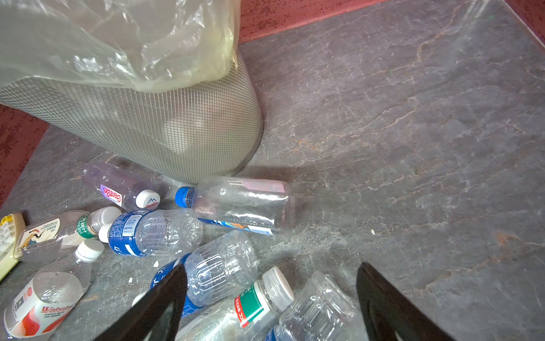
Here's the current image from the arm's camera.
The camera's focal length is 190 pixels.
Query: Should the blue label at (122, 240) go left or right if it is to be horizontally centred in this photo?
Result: right
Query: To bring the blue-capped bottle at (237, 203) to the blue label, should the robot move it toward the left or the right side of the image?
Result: left
